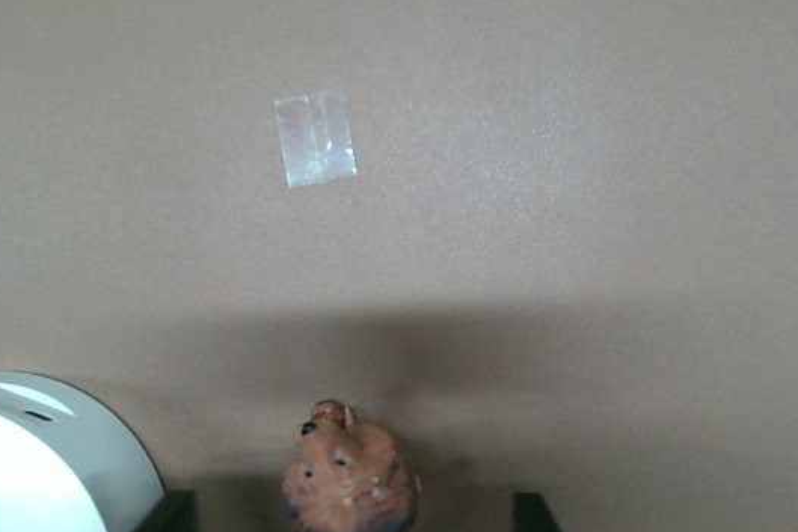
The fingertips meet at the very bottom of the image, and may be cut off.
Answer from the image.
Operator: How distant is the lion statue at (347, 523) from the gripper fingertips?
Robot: I estimate 2.3cm.
